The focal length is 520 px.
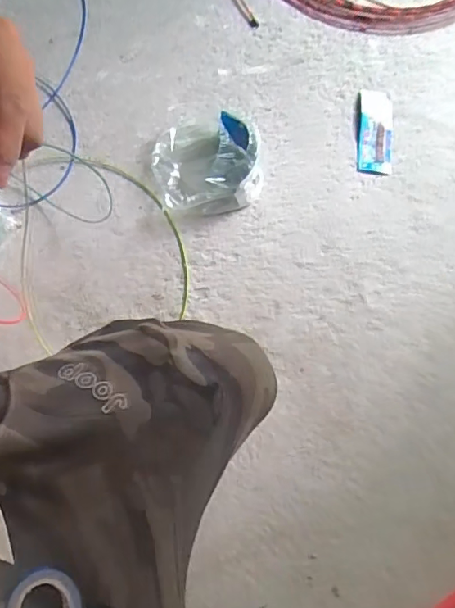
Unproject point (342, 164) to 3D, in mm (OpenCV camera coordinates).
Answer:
(212, -260, 998)

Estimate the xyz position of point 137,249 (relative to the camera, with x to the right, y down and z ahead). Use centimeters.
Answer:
(-15.7, -9.4, 89.5)

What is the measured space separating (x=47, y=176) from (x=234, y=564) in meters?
0.709

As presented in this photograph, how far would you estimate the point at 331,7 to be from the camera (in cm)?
111.1

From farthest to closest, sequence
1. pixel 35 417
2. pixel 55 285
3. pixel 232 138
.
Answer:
pixel 232 138 → pixel 55 285 → pixel 35 417

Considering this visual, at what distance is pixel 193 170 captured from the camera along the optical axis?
944 millimetres

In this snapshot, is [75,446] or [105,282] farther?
[105,282]

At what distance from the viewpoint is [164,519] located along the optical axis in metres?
0.511

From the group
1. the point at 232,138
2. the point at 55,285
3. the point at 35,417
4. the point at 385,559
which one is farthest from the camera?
the point at 232,138

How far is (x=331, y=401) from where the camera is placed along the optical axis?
2.765ft

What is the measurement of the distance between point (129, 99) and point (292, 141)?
1.067 ft

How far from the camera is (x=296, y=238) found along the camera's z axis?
3.048 ft

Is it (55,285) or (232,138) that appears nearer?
(55,285)

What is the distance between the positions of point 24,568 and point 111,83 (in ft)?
2.914

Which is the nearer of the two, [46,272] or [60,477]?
[60,477]

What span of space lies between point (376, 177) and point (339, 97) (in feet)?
0.615

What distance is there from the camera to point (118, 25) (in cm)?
103.2

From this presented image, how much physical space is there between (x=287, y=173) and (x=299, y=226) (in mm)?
112

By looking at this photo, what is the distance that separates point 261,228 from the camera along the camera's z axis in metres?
0.931

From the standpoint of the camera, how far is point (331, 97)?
1.049 meters

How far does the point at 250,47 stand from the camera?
1.077m

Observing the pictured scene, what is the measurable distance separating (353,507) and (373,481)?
0.050 metres

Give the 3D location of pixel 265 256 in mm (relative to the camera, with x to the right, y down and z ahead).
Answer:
(64, -82, 914)
